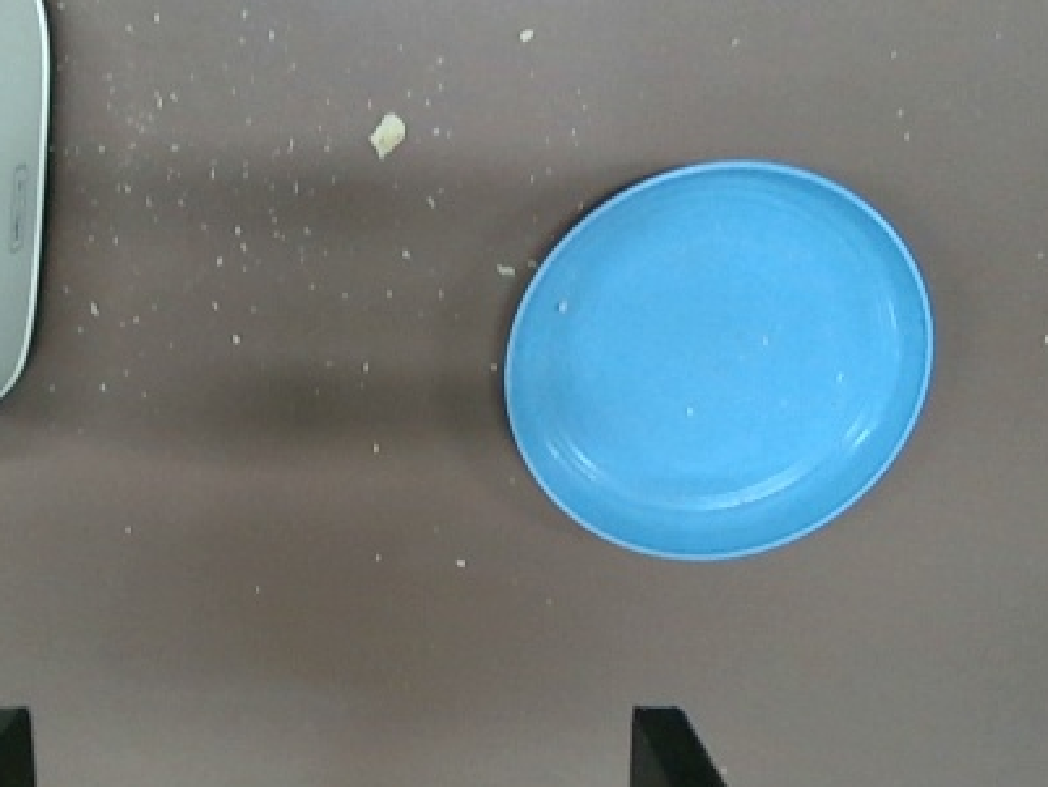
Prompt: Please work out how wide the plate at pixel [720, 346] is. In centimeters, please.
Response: ~19.9 cm

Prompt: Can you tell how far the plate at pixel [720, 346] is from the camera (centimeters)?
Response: ~48.9 cm

